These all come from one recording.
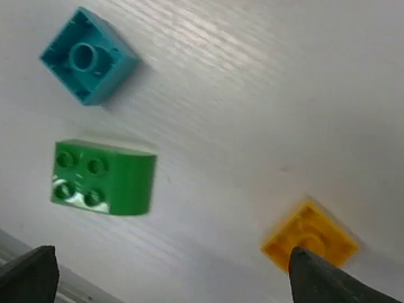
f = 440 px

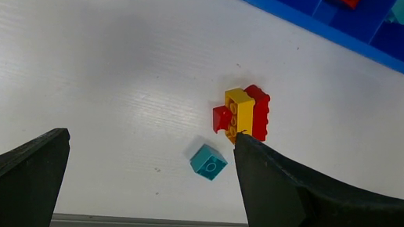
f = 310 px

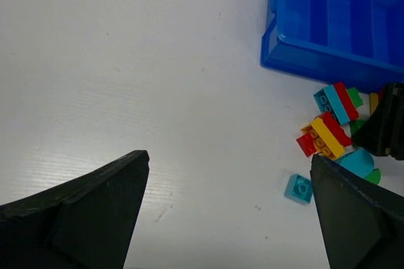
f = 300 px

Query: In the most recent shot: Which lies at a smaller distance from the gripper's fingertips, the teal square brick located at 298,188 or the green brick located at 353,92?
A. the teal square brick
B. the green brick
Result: A
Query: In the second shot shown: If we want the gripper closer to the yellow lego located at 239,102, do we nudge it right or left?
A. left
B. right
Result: B
